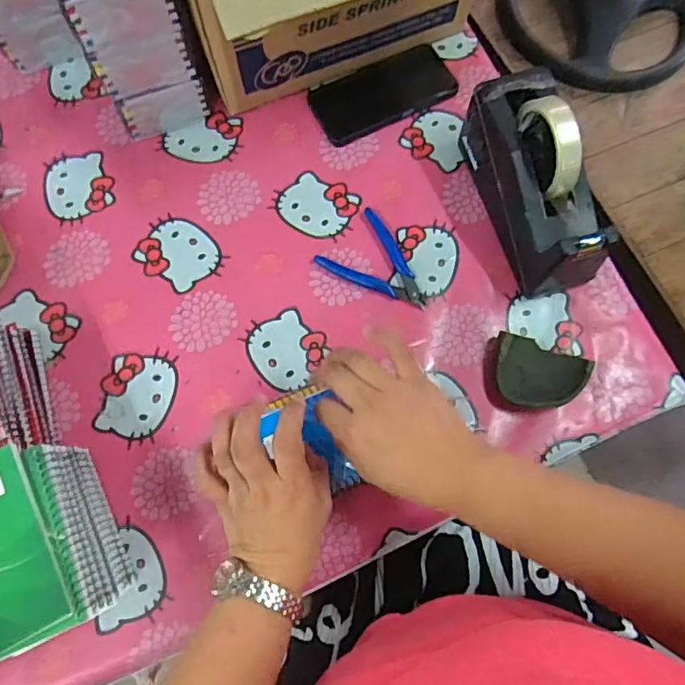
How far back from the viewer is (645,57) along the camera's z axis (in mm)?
1026

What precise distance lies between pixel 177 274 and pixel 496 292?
33.4 centimetres

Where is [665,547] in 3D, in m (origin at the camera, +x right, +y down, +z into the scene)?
(0.192, 0.122, 0.315)

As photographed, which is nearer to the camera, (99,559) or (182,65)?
(99,559)

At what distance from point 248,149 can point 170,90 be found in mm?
98

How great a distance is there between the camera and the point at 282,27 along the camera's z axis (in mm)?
528

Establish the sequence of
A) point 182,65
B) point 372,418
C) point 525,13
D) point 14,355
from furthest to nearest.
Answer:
point 525,13, point 182,65, point 14,355, point 372,418

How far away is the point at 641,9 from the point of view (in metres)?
1.013

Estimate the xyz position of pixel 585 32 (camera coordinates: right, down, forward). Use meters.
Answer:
(0.473, -0.604, 1.033)

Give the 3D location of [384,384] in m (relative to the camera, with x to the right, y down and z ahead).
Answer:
(0.030, 0.030, 0.380)

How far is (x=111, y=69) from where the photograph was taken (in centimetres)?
51.5

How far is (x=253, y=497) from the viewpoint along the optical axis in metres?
0.377

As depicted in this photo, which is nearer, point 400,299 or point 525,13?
point 400,299

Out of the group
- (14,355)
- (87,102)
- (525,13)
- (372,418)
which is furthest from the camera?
(525,13)

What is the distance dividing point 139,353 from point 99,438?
0.290 feet

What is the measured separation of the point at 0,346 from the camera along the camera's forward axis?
0.466 m

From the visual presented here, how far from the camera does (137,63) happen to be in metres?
0.522

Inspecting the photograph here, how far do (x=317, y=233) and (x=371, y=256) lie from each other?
0.064 meters

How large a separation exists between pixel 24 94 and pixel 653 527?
746mm

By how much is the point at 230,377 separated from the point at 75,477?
0.522ft

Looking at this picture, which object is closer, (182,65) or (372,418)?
(372,418)

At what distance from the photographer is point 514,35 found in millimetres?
1073

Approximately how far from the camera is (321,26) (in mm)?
547
